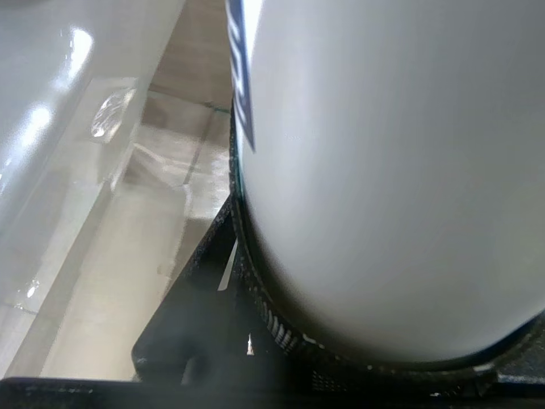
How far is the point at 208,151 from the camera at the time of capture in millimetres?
607

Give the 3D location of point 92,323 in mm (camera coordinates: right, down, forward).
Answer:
(-224, 148, 468)

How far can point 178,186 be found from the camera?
57.6 centimetres

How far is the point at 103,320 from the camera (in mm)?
469

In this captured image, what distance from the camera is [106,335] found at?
463mm

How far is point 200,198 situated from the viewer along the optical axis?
0.579 meters

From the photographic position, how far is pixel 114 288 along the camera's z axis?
1.591 feet

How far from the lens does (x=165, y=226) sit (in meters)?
0.519

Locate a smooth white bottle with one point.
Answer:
[427,170]

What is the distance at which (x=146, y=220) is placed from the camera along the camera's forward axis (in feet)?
1.715

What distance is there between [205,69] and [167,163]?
0.529ft

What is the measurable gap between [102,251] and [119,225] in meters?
0.041

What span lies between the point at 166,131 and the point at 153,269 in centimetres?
24.1

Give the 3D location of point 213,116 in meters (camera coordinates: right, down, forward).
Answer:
(-0.100, -0.149, 0.626)
